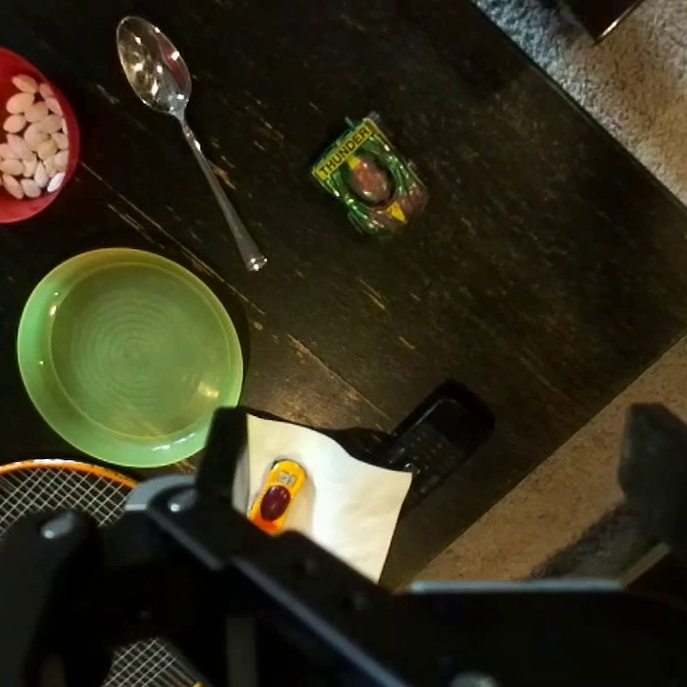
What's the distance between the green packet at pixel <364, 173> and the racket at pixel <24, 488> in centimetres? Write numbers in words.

forty-one centimetres

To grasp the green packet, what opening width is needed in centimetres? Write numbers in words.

five centimetres

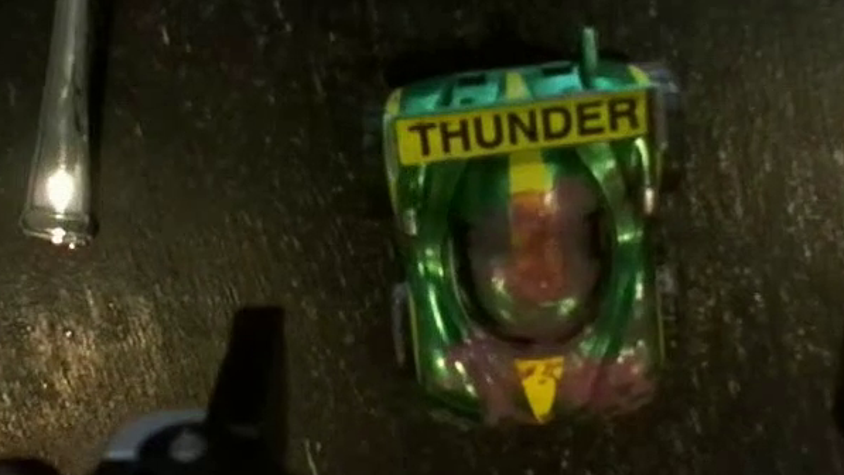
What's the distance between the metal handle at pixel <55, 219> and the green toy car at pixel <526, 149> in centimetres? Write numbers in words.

twelve centimetres

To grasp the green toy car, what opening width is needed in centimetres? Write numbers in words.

five centimetres

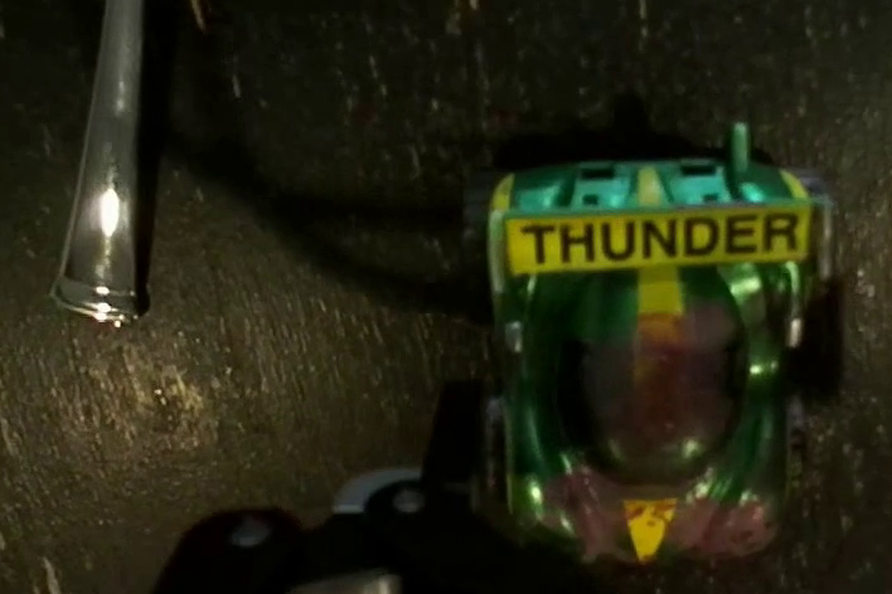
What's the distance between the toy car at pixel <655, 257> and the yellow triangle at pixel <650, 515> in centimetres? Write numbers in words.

five centimetres

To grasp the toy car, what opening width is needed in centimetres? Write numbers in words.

five centimetres

